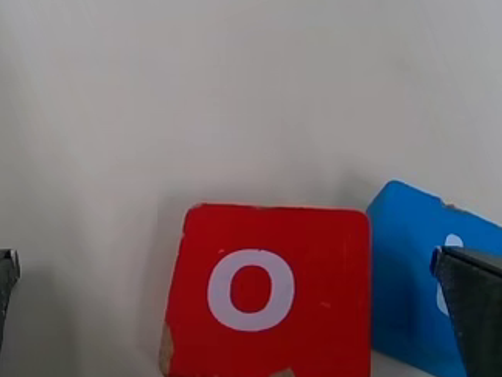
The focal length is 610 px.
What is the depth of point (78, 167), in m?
0.117
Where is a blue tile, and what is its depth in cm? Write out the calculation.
Location: (427, 302)
Endpoints: (394, 359), (462, 210)
Size in the image = √((462 - 394)² + (359 - 210)²) = 164 px
Physical size ≈ 3.0 cm
Depth = focal length · physical size / size in the image = 610 · 3.0 / 164 = 11.2 cm
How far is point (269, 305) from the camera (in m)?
0.094
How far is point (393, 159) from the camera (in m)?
0.129
